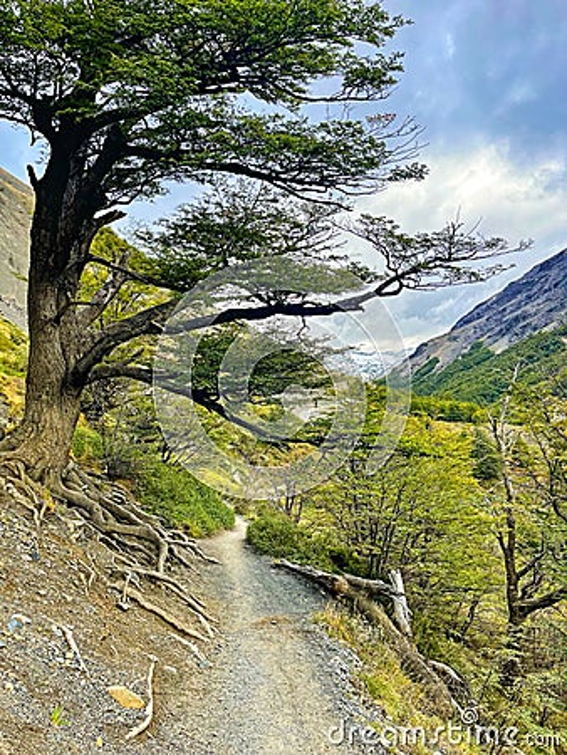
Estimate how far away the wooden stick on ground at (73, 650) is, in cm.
453.3
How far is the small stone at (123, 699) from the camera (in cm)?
424.2
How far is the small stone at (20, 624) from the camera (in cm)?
439.3
